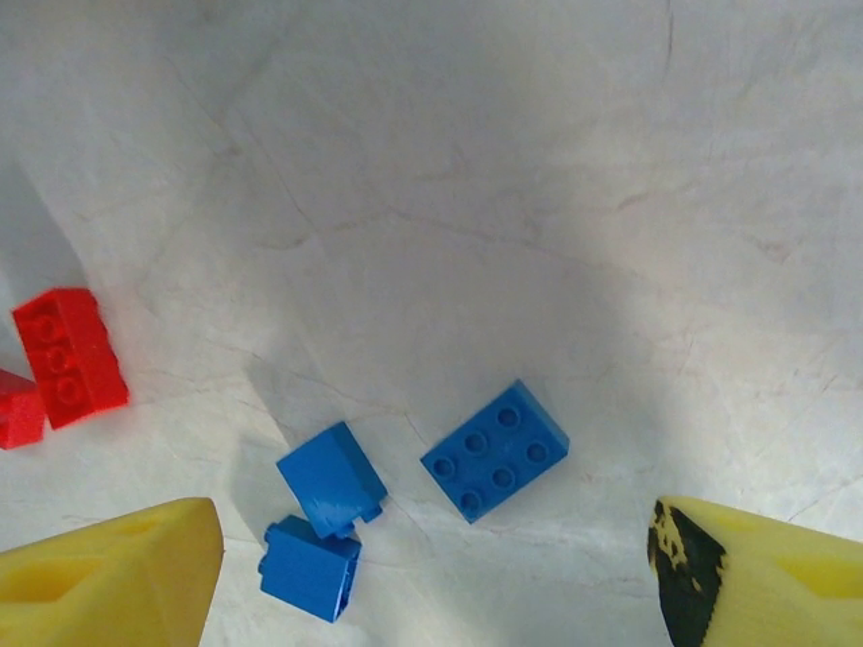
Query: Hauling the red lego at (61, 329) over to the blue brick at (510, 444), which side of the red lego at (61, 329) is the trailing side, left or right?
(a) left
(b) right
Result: (a) left
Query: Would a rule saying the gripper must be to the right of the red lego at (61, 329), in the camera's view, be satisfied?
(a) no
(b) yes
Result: (b) yes
